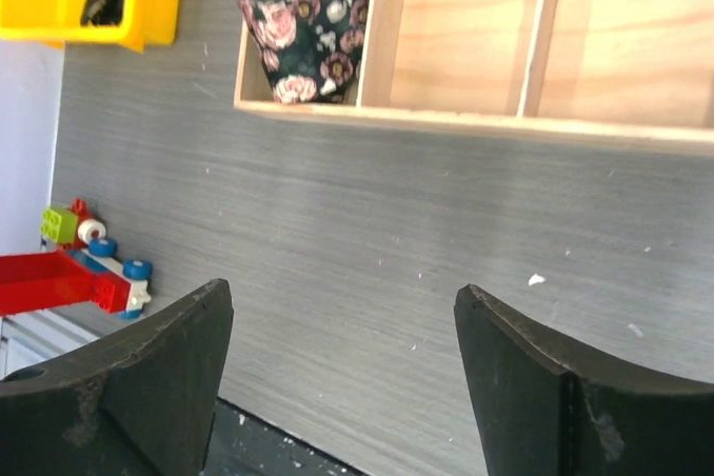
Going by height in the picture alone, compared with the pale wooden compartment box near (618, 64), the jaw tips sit lower.
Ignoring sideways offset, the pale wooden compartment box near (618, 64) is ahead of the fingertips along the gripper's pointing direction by 17.8 centimetres.
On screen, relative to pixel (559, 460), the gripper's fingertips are higher.
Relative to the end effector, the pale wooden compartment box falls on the right.
